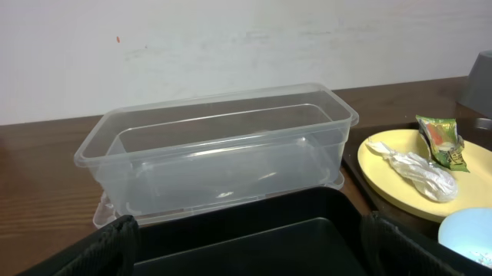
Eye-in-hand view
Which is closer to the gripper's fingertips, the green-and-orange snack wrapper or the light blue bowl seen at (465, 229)? Return JSON. Answer: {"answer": "light blue bowl"}
